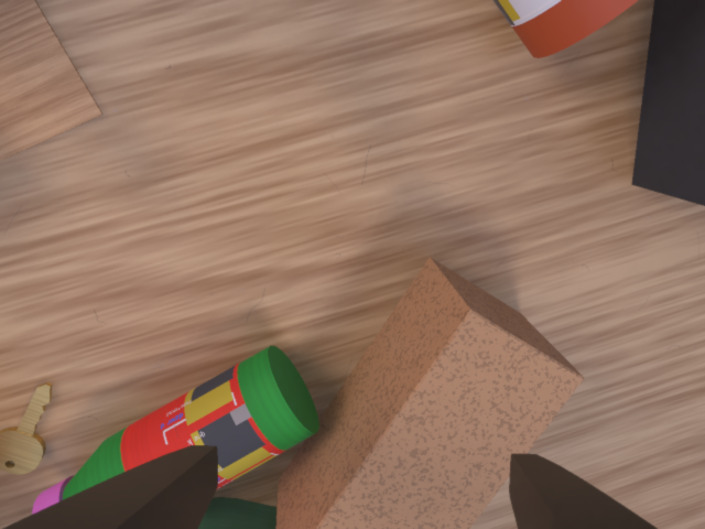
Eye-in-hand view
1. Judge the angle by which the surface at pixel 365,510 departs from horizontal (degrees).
0
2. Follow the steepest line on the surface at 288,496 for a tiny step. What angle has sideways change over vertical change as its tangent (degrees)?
0
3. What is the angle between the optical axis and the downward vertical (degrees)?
18
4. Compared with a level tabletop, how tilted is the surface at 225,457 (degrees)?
5
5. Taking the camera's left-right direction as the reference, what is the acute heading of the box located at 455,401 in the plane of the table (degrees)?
57
